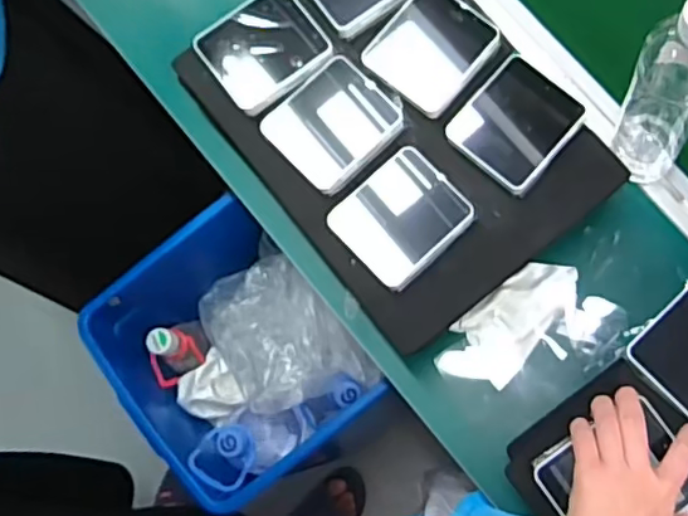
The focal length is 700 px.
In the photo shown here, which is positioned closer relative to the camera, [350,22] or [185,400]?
[350,22]

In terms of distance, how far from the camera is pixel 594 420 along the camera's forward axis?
453 millimetres

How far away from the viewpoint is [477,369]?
627 mm

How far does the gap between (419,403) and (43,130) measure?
71.1 cm

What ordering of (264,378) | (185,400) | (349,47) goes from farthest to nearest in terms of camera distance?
(185,400) > (264,378) > (349,47)

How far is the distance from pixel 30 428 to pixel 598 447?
1827mm

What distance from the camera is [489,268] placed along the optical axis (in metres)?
0.584

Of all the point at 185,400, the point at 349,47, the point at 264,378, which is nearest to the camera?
the point at 349,47

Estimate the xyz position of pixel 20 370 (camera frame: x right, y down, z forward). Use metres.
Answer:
(-0.779, 0.297, 1.940)

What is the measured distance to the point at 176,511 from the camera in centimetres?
120.1

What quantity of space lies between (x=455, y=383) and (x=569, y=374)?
0.105 meters

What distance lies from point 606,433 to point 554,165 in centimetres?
25.1

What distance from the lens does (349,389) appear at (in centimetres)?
84.3

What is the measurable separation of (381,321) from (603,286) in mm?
207

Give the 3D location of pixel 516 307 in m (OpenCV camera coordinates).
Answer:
(0.163, 0.047, 0.628)

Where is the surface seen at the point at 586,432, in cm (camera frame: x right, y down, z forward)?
(16.7, 11.9, 44.7)

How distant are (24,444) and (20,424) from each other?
53 mm

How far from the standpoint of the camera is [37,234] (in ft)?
3.642

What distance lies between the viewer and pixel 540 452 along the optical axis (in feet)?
1.597

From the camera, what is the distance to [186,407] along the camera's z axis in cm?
96.3

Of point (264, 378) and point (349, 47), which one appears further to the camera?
point (264, 378)

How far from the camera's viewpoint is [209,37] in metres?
0.688
